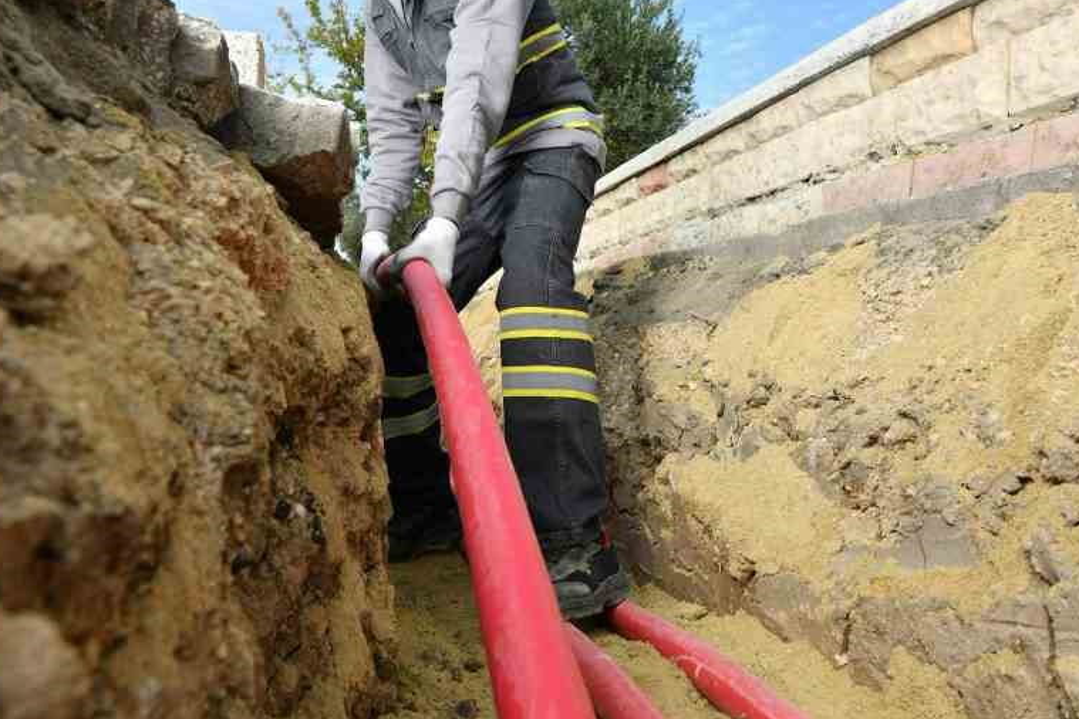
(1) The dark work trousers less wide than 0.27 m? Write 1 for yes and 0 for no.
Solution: 0
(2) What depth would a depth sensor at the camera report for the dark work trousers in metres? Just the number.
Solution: 2.20
